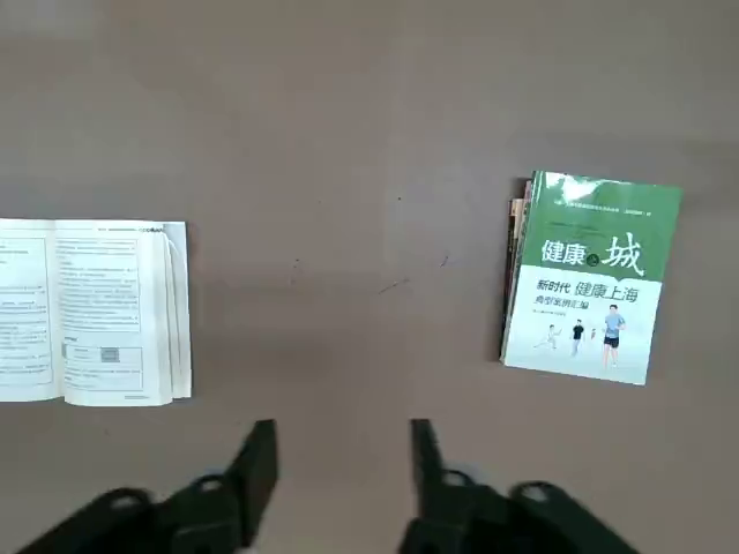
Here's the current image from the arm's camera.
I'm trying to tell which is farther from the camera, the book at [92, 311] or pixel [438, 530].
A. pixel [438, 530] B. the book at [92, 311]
B
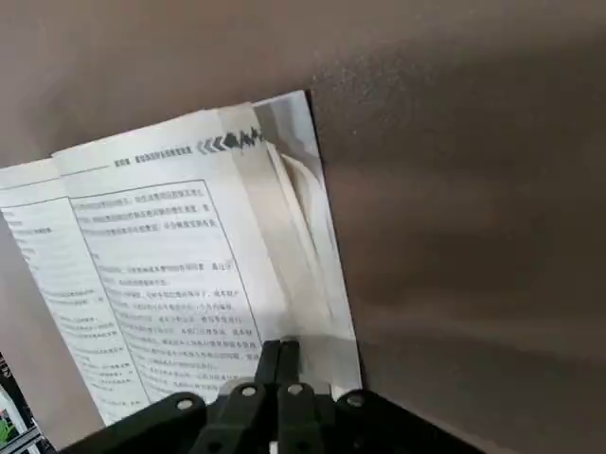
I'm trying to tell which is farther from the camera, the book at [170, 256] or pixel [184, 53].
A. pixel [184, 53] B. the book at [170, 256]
B
